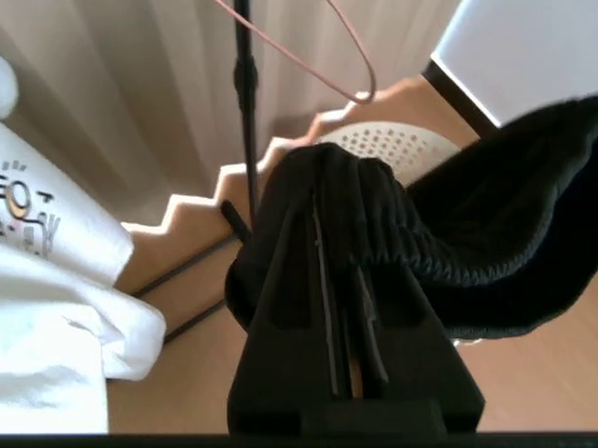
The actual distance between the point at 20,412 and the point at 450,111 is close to 1.63 metres.
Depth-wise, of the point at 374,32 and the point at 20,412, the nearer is the point at 20,412.
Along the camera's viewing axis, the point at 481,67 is 1.41 metres out.
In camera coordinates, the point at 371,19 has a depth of 1.11 metres.
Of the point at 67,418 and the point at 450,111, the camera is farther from the point at 450,111.
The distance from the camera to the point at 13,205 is 0.55 metres.
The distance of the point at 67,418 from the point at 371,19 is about 1.13 metres.
